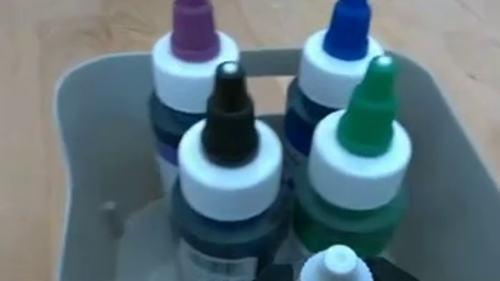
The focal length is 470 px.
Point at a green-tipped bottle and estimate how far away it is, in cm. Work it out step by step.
Pixel: (363, 151)
Opposite edges: (310, 154), (409, 159)
Span in the image = √((409 - 310)² + (159 - 154)²) = 99 px
Real span ≈ 2.6 cm
Distance from the camera = focal length × real span / span in the image = 470 × 2.6 / 99 = 12.3 cm
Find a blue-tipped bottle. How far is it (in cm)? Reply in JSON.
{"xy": [345, 47], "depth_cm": 14.5}
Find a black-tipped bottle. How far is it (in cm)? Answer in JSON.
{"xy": [229, 164], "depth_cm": 11.7}
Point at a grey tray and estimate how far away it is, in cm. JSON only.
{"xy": [89, 208], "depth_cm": 17.4}
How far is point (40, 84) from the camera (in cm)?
27.9
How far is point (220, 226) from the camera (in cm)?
12.7
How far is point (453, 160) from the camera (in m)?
0.164
